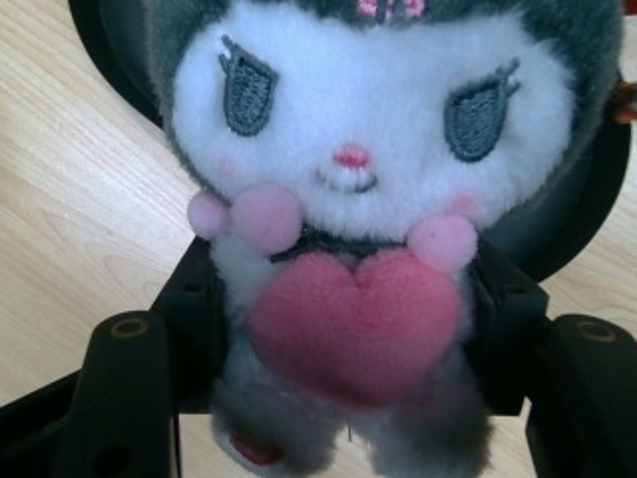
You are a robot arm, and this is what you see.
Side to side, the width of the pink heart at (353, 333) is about 0.028 meters.
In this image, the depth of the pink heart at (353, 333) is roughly 0.066 meters.
